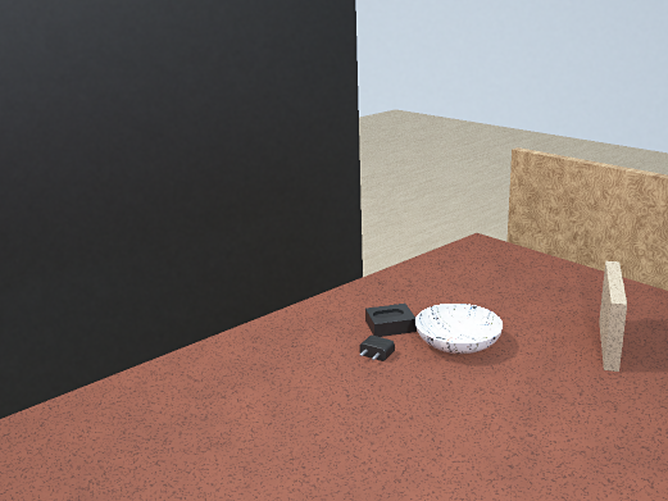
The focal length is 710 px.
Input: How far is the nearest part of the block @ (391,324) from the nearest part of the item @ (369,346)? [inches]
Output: 1 inch
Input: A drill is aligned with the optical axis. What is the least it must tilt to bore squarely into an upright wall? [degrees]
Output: 22°
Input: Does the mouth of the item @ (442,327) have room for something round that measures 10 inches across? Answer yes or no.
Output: No
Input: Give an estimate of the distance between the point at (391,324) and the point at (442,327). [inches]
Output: 3 inches
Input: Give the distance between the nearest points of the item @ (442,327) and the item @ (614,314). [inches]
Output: 5 inches
